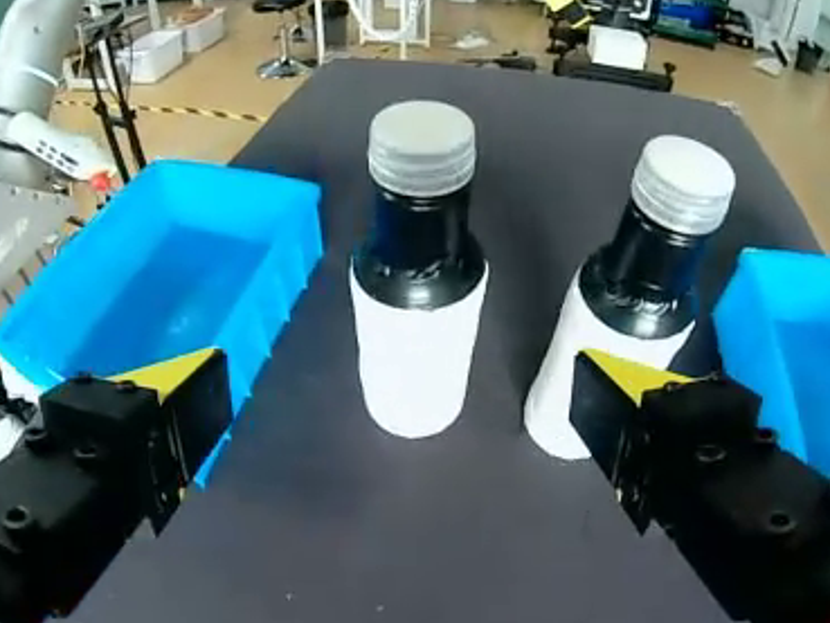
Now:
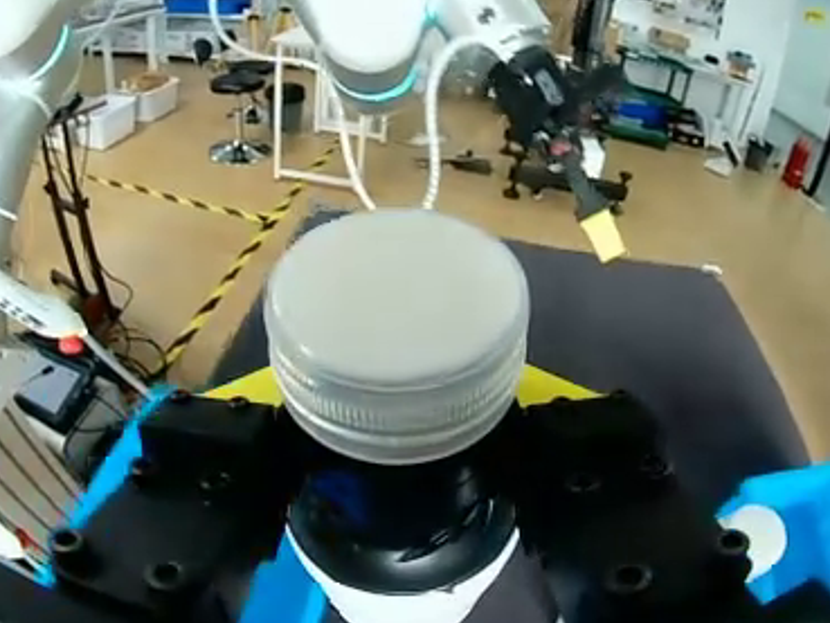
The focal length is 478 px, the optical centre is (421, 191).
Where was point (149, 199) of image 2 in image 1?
[199, 118]
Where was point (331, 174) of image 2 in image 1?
hidden
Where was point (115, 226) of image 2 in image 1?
[166, 144]
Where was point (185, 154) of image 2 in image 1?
[234, 75]
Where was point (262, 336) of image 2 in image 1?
[269, 145]
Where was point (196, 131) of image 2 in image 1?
[244, 55]
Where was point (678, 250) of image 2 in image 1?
hidden
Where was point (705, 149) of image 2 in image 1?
[754, 50]
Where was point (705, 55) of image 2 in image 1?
out of view
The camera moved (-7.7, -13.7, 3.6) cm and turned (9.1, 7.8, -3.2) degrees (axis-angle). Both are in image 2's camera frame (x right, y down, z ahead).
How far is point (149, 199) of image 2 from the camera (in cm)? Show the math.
Match in image 1: (199, 118)
Lens distortion: too large to triangulate
Depth by eye: about 201.7 cm
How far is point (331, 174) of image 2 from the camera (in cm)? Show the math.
Match in image 1: hidden, so can't triangulate
Depth by eye: about 250.8 cm
